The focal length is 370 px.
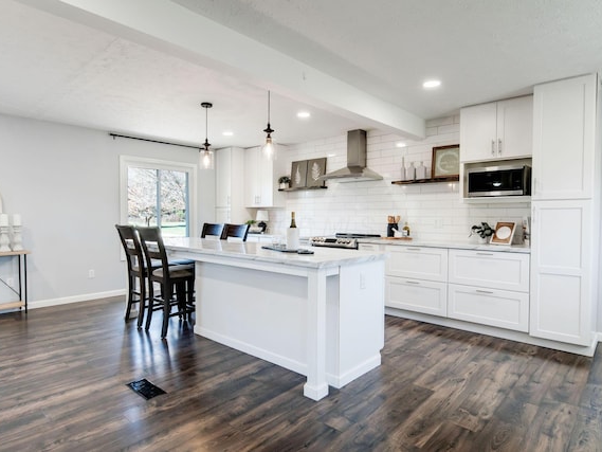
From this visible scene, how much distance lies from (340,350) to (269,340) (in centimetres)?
68

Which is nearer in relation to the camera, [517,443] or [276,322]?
[517,443]

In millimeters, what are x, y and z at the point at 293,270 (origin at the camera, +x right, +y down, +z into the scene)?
(-49, 299, 2476)

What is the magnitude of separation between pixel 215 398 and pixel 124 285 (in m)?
3.77

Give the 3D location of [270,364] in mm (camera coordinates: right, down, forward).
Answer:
(-242, 1097, 2916)

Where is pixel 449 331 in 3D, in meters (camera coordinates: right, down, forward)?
(1.55, 1.11, 3.83)

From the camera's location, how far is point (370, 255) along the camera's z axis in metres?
2.74

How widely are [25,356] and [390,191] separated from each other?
14.2 ft

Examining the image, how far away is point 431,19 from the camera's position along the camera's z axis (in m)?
2.29

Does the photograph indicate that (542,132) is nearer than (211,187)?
Yes

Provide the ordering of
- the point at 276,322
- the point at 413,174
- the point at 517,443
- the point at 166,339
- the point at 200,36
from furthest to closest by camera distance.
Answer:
the point at 413,174, the point at 166,339, the point at 276,322, the point at 200,36, the point at 517,443

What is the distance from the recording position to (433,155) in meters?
4.58

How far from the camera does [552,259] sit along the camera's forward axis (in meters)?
3.27

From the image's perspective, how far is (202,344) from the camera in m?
3.38

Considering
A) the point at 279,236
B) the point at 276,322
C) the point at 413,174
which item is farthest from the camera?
the point at 279,236

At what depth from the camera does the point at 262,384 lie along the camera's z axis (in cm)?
258

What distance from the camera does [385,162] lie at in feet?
16.6

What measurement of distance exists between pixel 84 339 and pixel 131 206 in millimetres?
2638

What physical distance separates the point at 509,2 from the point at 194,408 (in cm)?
304

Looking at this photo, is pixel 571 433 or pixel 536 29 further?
pixel 536 29

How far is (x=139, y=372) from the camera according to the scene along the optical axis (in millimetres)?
2790

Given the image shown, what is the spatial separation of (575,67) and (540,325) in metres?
2.24

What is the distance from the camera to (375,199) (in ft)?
17.0
